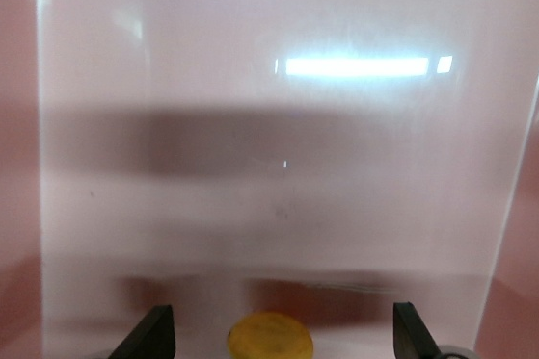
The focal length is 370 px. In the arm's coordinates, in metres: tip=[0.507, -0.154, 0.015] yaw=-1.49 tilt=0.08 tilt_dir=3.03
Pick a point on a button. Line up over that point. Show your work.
Button: at (270, 347)
Spot straight below the gripper: (287, 288)
Error right in the image ≈ -0.006 m
Error up in the image ≈ -0.014 m
Image right, in the arm's axes = (cos(yaw), sin(yaw)) = (cos(-1.49), sin(-1.49)) = (0.081, -0.997)
Image up, in the arm's axes = (-sin(yaw), cos(yaw)) = (0.997, 0.081)
Move = error right × image right + error up × image up = -0.006 × (0.081, -0.997) + (-0.014) × (0.997, 0.081) = (-0.014, 0.005) m
New position = tip + move = (0.507, -0.154) + (-0.014, 0.005) = (0.493, -0.149) m
Length of the move = √((-0.014)² + 0.005²) = 0.015 m
Lined up already (within 0.02 m)? 0.015 < 0.02, so yes
